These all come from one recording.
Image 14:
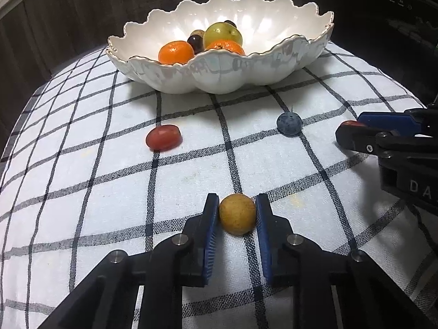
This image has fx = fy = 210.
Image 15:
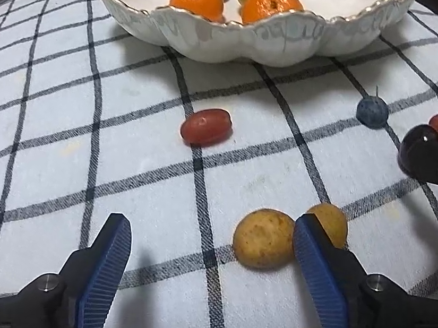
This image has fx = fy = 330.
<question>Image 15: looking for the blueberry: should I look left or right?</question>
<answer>right</answer>
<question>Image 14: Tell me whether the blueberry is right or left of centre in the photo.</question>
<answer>right</answer>
